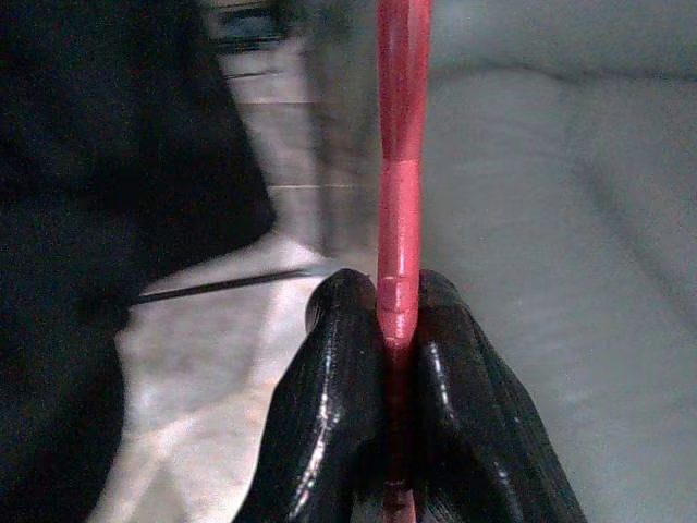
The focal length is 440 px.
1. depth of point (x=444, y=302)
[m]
0.075 metres from the camera.
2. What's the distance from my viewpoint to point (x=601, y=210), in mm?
Point (x=601, y=210) sits about 478 millimetres away.
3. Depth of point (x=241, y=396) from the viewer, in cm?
Estimated at 74.8 centimetres.
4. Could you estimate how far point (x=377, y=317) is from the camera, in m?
Around 0.073 metres.
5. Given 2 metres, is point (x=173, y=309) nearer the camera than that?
yes
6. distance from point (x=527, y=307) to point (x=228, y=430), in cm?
Somewhere around 53.3 centimetres.
